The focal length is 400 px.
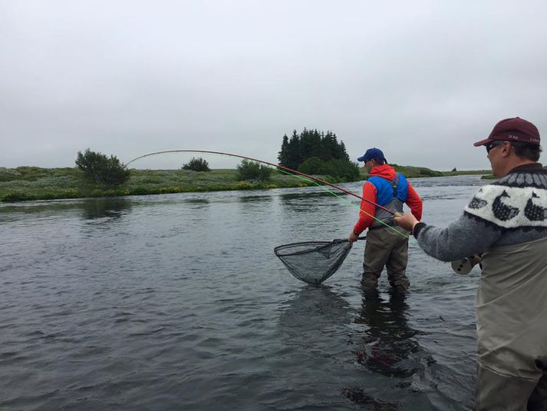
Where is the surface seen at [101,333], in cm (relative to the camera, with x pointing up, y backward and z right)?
(-222, -686, -297)

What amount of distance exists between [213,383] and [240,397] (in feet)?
1.60

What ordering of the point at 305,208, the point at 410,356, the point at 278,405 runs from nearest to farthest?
the point at 278,405 < the point at 410,356 < the point at 305,208

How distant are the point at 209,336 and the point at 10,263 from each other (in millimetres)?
9920

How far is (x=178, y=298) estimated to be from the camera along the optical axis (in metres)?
8.83

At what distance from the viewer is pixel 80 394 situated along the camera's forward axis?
16.2 feet

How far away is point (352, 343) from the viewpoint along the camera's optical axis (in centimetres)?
616

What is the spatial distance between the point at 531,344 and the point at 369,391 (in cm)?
246

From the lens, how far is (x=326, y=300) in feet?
27.2

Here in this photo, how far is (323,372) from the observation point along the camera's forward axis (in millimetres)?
5328

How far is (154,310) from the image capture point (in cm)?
800

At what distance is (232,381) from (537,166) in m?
4.22

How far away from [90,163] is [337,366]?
6262cm

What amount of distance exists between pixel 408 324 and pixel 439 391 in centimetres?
203

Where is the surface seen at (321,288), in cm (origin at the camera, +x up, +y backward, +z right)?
(-193, -923, 113)

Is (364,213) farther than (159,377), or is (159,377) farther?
(364,213)

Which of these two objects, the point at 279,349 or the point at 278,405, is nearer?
the point at 278,405

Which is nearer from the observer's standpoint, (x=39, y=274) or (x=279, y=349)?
(x=279, y=349)

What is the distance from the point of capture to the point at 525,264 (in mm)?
2840

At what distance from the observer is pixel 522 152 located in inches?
118

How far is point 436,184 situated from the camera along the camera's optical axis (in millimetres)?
65062

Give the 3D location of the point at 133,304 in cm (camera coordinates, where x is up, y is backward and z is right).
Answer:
(-210, -843, -298)

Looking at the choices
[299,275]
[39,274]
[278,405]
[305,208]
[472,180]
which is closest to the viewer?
[278,405]
